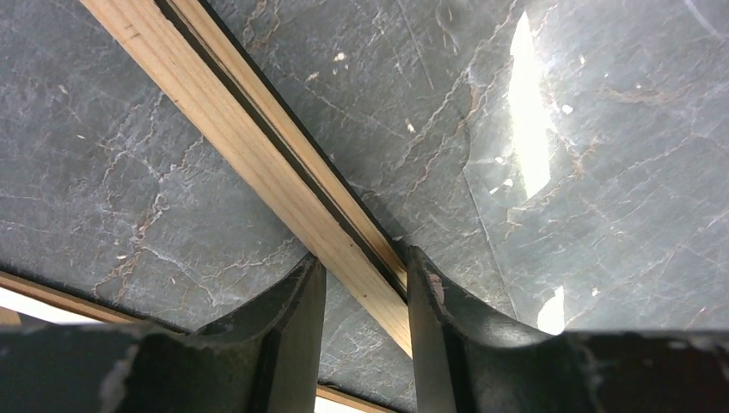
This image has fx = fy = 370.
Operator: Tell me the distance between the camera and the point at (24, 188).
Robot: ~5.3 inches.
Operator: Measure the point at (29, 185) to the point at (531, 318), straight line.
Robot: ~8.3 inches.
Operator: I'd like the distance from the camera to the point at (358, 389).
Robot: ~7.7 inches.
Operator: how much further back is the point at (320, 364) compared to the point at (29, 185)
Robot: ~2.0 inches.
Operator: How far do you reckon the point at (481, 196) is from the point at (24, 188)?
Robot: ~6.6 inches.
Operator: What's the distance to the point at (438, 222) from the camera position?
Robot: ~5.7 inches.
